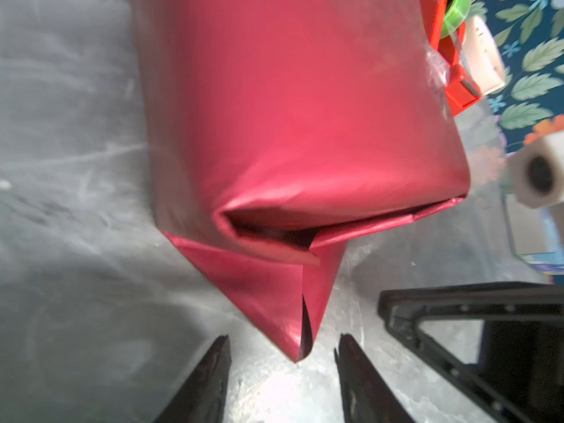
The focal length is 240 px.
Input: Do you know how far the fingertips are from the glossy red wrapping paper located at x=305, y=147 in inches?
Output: 2.9
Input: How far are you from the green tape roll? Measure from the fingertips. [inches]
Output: 11.5
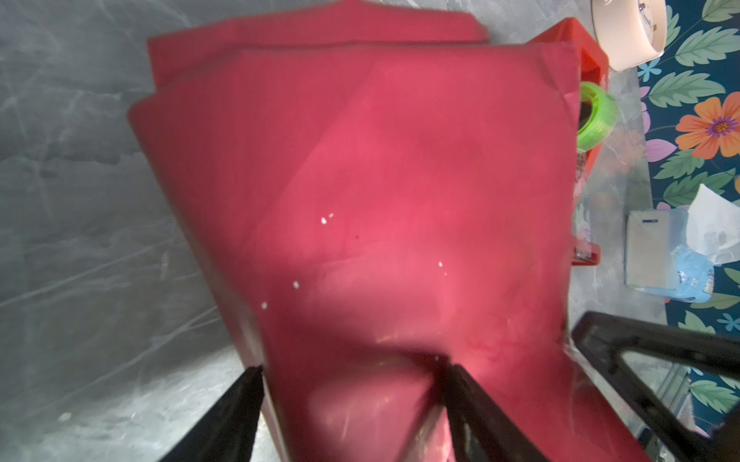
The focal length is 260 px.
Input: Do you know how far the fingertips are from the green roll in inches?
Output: 7.8
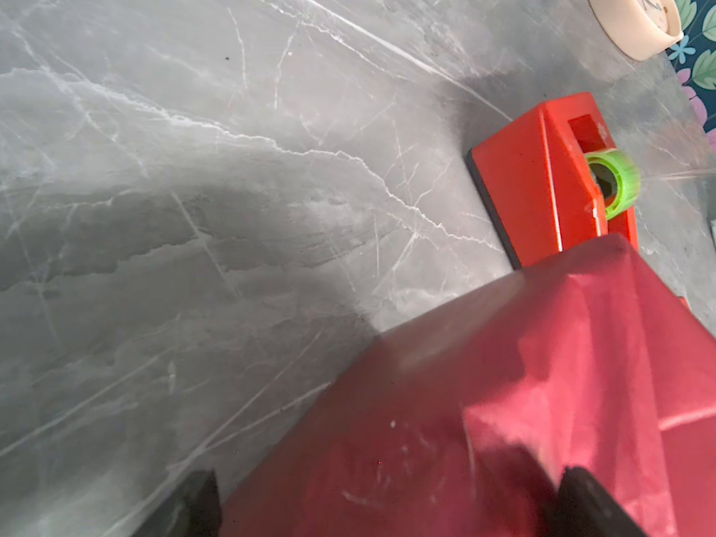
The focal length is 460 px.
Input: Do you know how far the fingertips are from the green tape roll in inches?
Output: 9.2
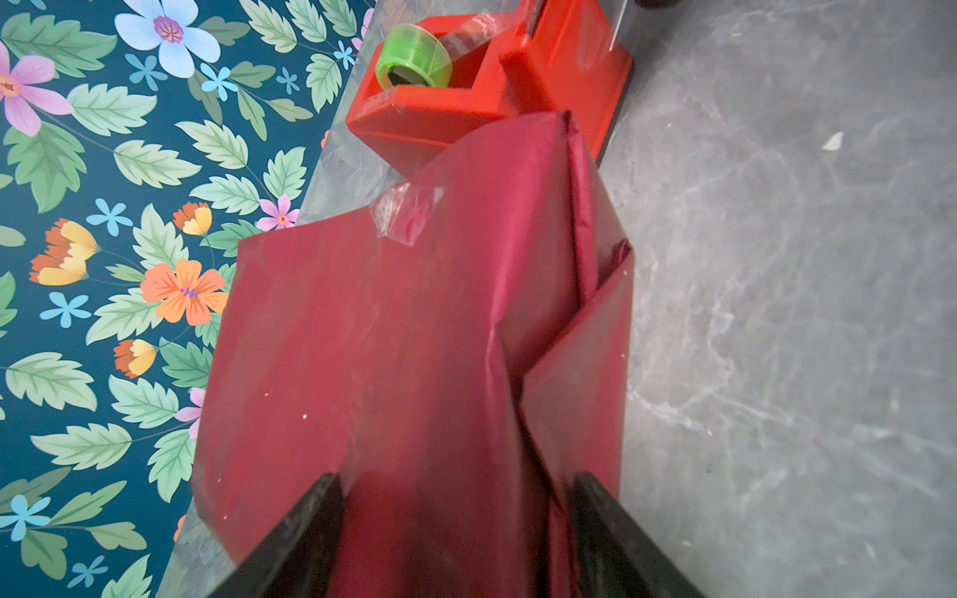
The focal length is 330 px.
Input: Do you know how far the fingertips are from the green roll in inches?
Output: 7.3
